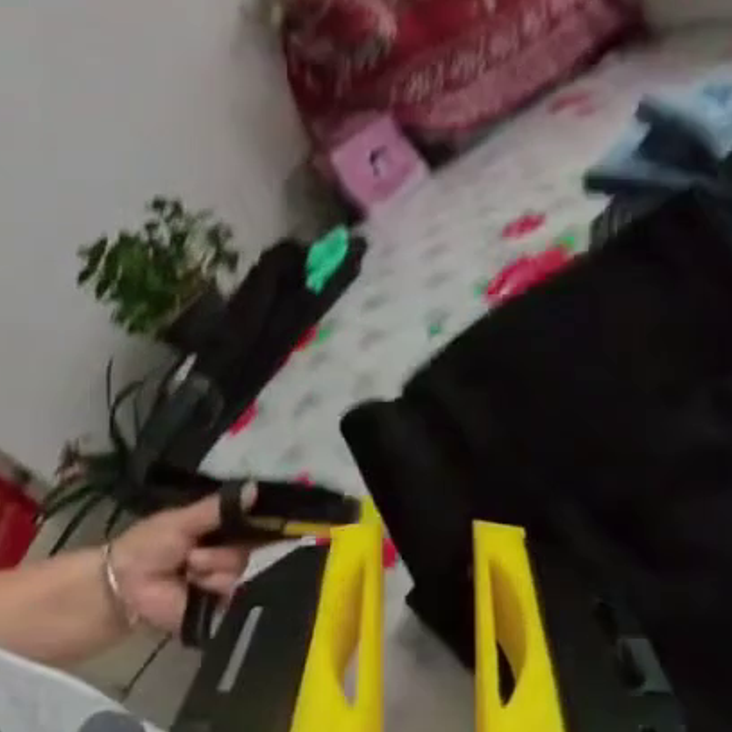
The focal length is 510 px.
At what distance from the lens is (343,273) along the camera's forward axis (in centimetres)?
132.0

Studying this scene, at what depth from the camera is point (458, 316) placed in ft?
2.686

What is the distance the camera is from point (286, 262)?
4.594ft

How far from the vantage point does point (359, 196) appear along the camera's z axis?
5.151 ft

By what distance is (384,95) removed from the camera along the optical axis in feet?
5.053

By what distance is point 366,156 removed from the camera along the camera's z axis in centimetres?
154.4

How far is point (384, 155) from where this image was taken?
5.095 feet

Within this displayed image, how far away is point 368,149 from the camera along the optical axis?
154.3 centimetres

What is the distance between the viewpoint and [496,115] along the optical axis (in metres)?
1.571
